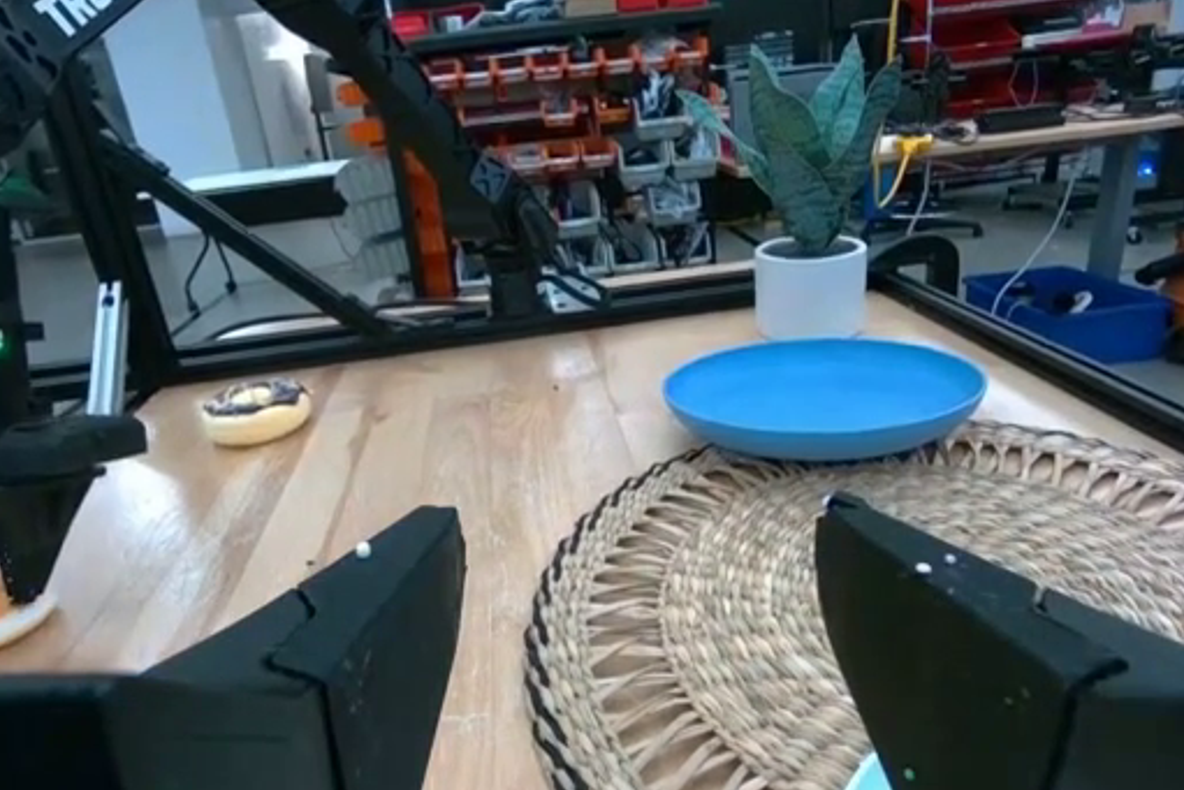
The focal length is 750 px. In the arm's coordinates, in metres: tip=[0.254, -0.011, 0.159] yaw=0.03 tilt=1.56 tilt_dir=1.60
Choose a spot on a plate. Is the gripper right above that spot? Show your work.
Plate: at (802, 399)
Going straight down, the gripper lands: below the image
Error right in the image ≈ 0.135 m
Error up in the image ≈ 0.385 m
Image right, in the arm's axes = (cos(yaw), sin(yaw)) = (cos(0.03), sin(0.03)) = (1.000, 0.030)
Image up, in the arm's axes = (-sin(yaw), cos(yaw)) = (-0.030, 1.000)
Move = error right · image right + error up · image up = 0.135 · (1.000, 0.030) + 0.385 · (-0.030, 1.000) = (0.123, 0.389) m
New position = tip + move = (0.254, -0.011) + (0.123, 0.389) = (0.377, 0.378) m
Distance to move = √(0.123² + 0.389²) = 0.408 m
Lined up (within 0.02 m)? 0.408 ≥ 0.02, so no
